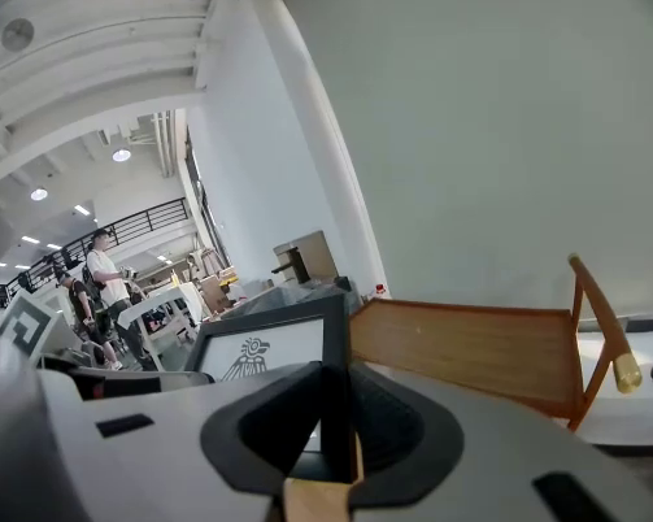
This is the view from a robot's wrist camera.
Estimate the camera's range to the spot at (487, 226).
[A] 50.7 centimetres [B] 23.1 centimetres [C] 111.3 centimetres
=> [A] 50.7 centimetres
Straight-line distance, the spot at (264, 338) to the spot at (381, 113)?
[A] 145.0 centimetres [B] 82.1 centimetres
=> [B] 82.1 centimetres
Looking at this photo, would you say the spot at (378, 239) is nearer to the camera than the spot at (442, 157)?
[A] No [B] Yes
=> [A] No
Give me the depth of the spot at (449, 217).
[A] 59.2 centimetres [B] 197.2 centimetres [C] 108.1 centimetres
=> [A] 59.2 centimetres
